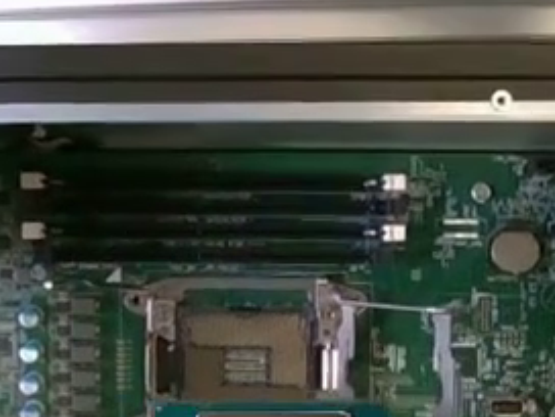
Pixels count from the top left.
Which one is closer up, pixel (x=402, y=107) or pixel (x=392, y=150)?

pixel (x=402, y=107)

what is distance of pixel (x=127, y=229) to the camera

roughly 13.3 inches

Pixel (x=511, y=99) — depth?

roughly 7.8 inches

At what distance from the camera does pixel (x=105, y=268) appear?

roughly 13.3 inches

Which one is closer to the lens, pixel (x=172, y=7) or pixel (x=200, y=111), in this image?

pixel (x=200, y=111)

How far are pixel (x=172, y=7) and pixel (x=511, y=99) from each other?

roughly 8.3 inches

I'm wondering how far pixel (x=200, y=111) is from pixel (x=392, y=150).

roughly 6.6 inches

Can you estimate how far pixel (x=402, y=107) is from pixel (x=105, y=268)?

roughly 7.2 inches

